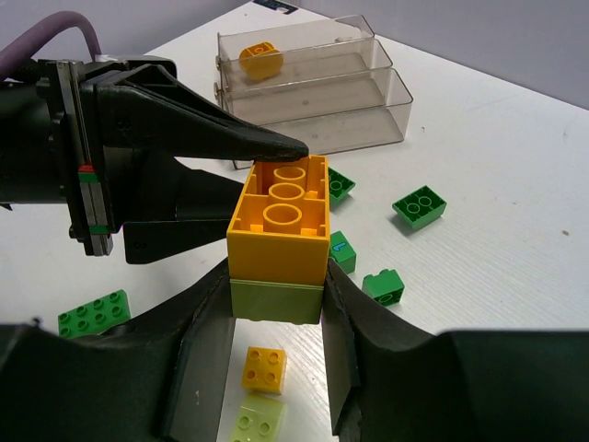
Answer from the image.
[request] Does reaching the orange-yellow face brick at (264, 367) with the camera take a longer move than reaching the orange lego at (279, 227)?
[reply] Yes.
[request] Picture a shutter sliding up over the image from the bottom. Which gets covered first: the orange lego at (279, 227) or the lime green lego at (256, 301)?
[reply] The lime green lego.
